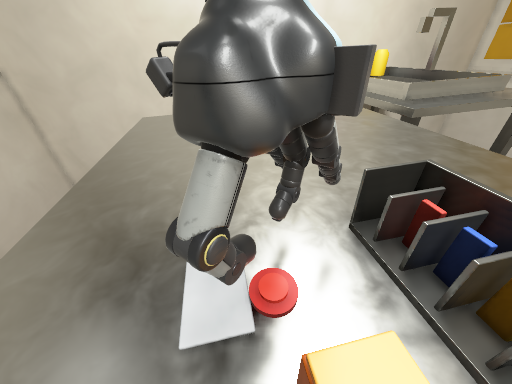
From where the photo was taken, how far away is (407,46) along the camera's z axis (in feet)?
6.959

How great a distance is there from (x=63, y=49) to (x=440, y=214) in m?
2.485

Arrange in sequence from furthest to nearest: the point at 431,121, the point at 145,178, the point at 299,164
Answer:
1. the point at 431,121
2. the point at 145,178
3. the point at 299,164

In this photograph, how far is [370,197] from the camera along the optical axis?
31.1 cm

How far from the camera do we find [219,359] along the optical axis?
8.05 inches

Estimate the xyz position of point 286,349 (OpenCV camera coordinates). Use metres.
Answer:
(0.031, 0.158, 0.209)

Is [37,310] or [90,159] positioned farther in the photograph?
[90,159]

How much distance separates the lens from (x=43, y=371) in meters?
0.203

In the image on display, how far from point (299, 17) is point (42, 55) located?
247.8 cm

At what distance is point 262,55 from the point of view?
0.095 m

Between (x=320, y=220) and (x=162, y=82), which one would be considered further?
(x=320, y=220)

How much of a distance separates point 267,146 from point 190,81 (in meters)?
0.045

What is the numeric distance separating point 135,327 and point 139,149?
0.593 m

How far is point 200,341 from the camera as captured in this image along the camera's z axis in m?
0.214

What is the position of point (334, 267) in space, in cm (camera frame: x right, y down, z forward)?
(10.7, 10.3, 28.4)

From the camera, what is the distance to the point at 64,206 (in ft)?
1.425

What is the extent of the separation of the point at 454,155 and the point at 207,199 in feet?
2.300

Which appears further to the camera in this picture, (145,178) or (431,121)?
(431,121)

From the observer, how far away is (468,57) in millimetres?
2311

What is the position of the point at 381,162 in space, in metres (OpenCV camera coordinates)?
(0.320, -0.075, 0.530)

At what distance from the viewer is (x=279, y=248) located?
31.6 centimetres

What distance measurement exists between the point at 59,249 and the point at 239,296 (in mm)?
310

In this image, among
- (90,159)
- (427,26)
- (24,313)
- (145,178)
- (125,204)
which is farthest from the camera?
(90,159)
